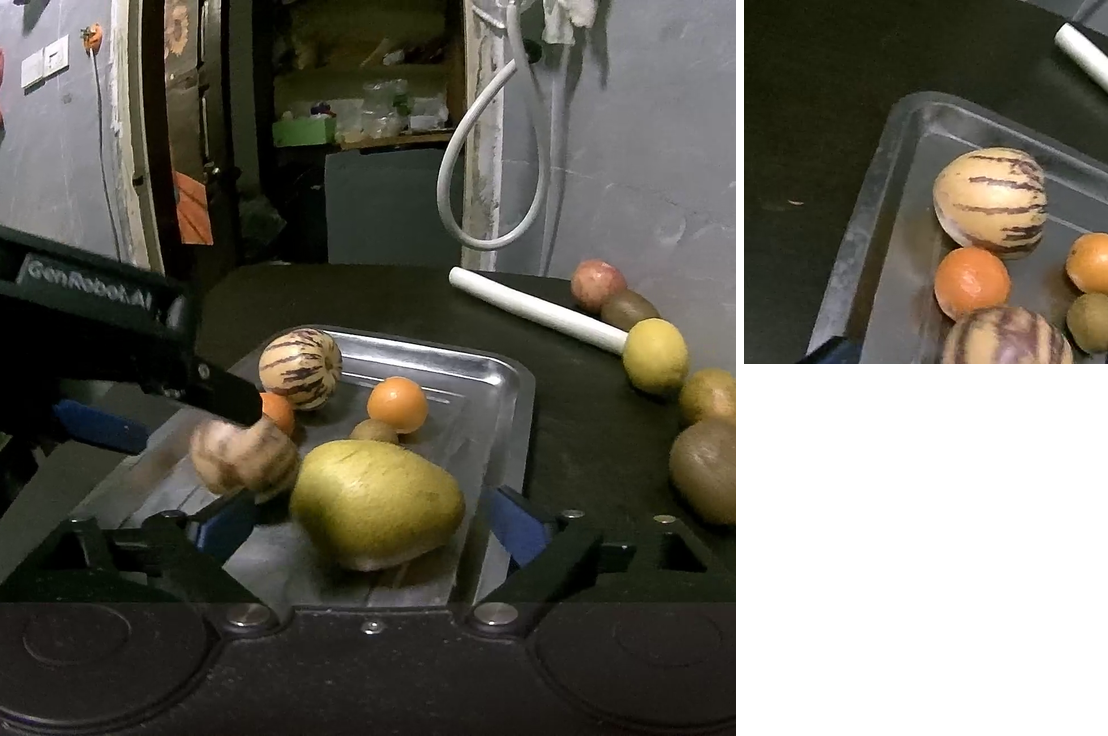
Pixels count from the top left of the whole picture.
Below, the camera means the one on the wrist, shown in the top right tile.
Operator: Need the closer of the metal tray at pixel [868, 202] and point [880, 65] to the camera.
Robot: The metal tray at pixel [868, 202].
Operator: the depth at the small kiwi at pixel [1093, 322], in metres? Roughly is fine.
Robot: 0.21 m.
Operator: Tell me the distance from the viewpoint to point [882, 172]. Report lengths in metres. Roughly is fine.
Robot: 0.24 m.
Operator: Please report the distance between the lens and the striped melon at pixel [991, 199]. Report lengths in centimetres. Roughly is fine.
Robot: 21 cm.
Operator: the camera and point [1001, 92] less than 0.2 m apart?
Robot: No.
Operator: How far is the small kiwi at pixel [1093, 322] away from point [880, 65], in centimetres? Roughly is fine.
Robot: 20 cm.
